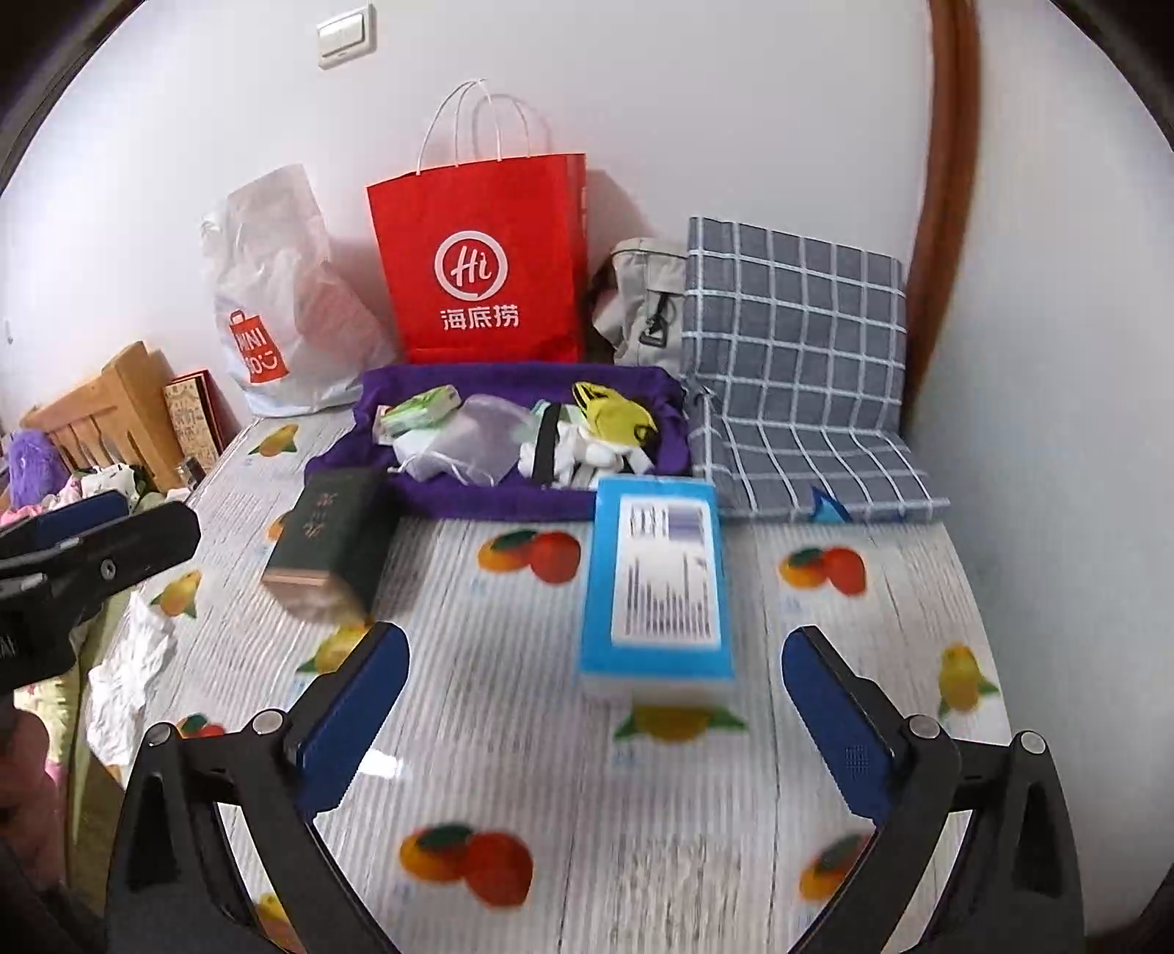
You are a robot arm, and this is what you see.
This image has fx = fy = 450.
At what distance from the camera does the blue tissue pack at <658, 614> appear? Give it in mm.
261 millimeters
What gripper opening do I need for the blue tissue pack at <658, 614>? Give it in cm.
8.6 centimeters
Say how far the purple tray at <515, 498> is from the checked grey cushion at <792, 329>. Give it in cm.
32.4 centimeters
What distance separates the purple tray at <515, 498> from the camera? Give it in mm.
366 millimeters
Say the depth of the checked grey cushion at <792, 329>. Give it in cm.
41.4 centimeters
